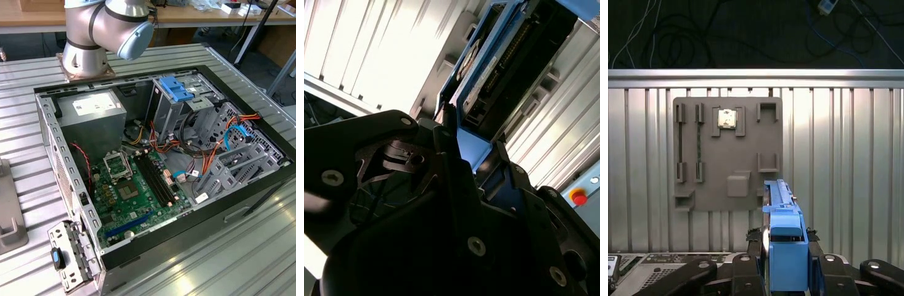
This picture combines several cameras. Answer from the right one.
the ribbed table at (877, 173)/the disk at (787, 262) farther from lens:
The ribbed table
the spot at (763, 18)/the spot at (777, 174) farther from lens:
The spot at (763, 18)
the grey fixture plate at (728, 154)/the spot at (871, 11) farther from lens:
The spot at (871, 11)
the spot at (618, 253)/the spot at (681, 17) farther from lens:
The spot at (681, 17)
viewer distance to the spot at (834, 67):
50.8 in
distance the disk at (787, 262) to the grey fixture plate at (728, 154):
14.0 in
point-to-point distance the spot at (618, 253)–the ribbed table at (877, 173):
20.7 in
